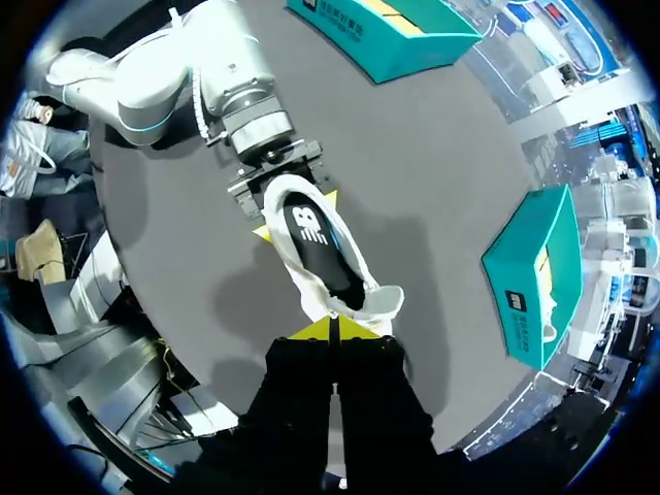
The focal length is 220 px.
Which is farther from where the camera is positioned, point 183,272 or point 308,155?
point 183,272

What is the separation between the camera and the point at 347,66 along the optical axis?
0.34 metres

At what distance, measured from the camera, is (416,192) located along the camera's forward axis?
1.176ft

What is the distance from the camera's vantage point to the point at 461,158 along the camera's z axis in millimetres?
378

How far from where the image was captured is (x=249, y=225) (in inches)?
12.36

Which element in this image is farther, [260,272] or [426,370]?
[426,370]

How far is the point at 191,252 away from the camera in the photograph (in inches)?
11.70

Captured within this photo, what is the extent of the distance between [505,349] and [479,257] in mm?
327

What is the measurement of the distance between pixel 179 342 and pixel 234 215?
0.851 feet

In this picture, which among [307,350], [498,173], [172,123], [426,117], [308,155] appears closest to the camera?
[307,350]

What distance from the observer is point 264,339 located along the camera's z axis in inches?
12.46

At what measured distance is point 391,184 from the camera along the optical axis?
0.35 m

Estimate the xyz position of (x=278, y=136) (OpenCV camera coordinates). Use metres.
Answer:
(-0.053, -0.096, 0.187)

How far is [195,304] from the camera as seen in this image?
297 millimetres

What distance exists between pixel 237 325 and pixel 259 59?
38.6cm

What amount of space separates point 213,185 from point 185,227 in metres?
0.08

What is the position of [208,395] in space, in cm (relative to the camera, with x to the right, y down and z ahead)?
(-39.9, 49.9, 47.2)

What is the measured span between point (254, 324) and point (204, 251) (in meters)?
0.14

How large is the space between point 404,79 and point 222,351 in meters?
0.63

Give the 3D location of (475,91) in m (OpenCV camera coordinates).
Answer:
(0.378, -0.394, 0.394)

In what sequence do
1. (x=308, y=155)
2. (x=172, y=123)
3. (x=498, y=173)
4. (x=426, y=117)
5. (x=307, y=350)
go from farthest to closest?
(x=498, y=173) → (x=426, y=117) → (x=172, y=123) → (x=308, y=155) → (x=307, y=350)

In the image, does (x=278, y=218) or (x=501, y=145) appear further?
(x=501, y=145)

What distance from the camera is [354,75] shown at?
1.119ft
